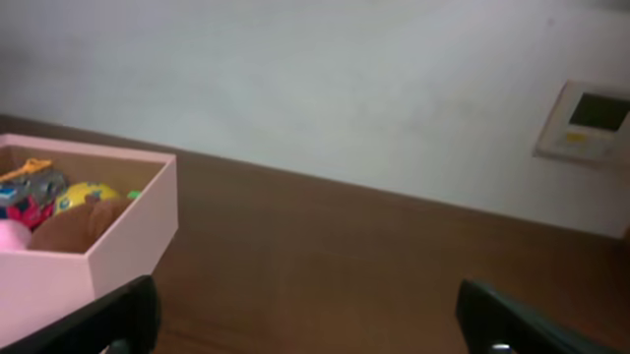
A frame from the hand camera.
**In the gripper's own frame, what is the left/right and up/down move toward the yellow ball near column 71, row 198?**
25.8 cm left and 9.0 cm down

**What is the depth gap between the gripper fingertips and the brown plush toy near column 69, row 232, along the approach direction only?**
15.7 cm

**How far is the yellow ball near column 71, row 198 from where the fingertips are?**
35.2 cm

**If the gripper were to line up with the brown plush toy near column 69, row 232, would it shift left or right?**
left

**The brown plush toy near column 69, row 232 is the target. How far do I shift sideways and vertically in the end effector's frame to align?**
21.3 cm left and 8.8 cm down

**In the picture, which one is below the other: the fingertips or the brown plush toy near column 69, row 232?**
the fingertips

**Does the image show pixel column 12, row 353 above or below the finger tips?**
below

